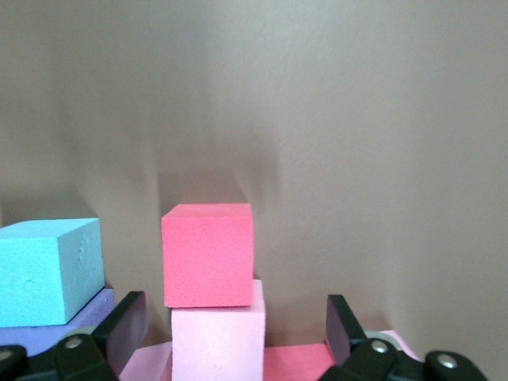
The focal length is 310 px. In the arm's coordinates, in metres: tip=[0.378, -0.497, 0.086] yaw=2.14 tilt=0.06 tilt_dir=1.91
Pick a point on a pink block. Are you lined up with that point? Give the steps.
Pink block: pixel (217, 341)
Going straight down, the gripper lands at: (237, 293)
Error right in the image ≈ -0.014 m
Error up in the image ≈ -0.034 m
Image right, in the arm's axes = (cos(yaw), sin(yaw)) = (cos(2.14), sin(2.14)) = (-0.539, 0.842)
Image up, in the arm's axes = (-sin(yaw), cos(yaw)) = (-0.842, -0.539)
Move = error right × image right + error up × image up = -0.014 × (-0.539, 0.842) + (-0.034) × (-0.842, -0.539) = (0.036, 0.007) m
Target = tip + move = (0.378, -0.497) + (0.036, 0.007) = (0.414, -0.490) m
Distance to move = √(0.036² + 0.007²) = 0.037 m
Lined up (within 0.02 m)? 0.037 ≥ 0.02, so no
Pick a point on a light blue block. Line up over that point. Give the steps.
Light blue block: pixel (51, 270)
Going straight down, the gripper lands at: (237, 293)
Error right in the image ≈ -0.116 m
Error up in the image ≈ 0.014 m
Image right, in the arm's axes = (cos(yaw), sin(yaw)) = (cos(2.14), sin(2.14)) = (-0.539, 0.842)
Image up, in the arm's axes = (-sin(yaw), cos(yaw)) = (-0.842, -0.539)
Move = error right × image right + error up × image up = -0.116 × (-0.539, 0.842) + 0.014 × (-0.842, -0.539) = (0.051, -0.105) m
Target = tip + move = (0.378, -0.497) + (0.051, -0.105) = (0.429, -0.602) m
Distance to move = √(0.051² + (-0.105)²) = 0.117 m
Lined up already (within 0.02 m)? 0.117 ≥ 0.02, so no
